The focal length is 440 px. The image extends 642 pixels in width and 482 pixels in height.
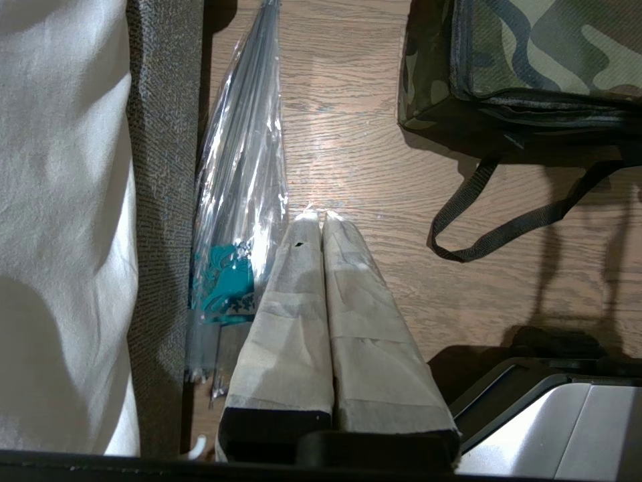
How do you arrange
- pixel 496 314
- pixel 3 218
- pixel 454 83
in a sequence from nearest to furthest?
1. pixel 3 218
2. pixel 454 83
3. pixel 496 314

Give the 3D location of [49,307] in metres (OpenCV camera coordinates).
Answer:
(-0.127, 0.031, 0.188)

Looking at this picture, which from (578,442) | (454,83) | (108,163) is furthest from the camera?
(454,83)

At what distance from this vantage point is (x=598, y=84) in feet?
1.53

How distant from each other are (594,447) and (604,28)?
39.7 centimetres

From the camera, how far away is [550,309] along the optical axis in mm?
645

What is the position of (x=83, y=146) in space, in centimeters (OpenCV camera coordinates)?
(-12.4, -4.9, 21.3)

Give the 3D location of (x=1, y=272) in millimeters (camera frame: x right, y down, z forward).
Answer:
(-126, 13, 157)

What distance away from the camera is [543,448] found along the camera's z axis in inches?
14.64

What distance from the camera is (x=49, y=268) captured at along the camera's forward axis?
189 millimetres

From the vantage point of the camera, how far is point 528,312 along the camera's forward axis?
25.30 inches

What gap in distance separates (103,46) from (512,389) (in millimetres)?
414

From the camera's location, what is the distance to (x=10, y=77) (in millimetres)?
160

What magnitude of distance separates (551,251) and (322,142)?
14.19 inches

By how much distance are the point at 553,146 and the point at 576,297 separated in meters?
0.22

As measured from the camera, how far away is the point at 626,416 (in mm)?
380

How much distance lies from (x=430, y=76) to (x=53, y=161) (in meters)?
0.42

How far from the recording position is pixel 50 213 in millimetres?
189

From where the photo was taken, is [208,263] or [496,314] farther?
[496,314]

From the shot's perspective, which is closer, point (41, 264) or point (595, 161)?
point (41, 264)

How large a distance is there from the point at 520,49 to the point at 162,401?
0.50 metres

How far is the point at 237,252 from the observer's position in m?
0.52

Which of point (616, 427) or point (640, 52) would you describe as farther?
point (640, 52)
